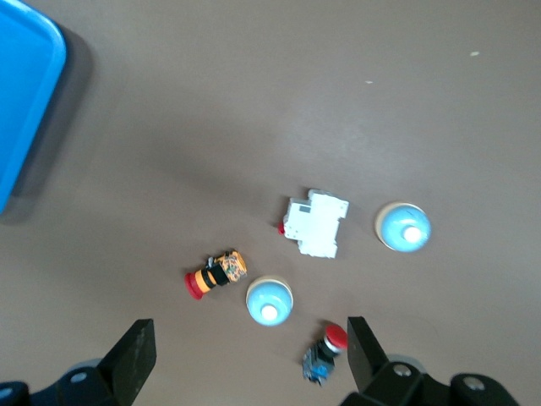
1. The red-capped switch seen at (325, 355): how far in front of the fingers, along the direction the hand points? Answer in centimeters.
About 26.1 cm.
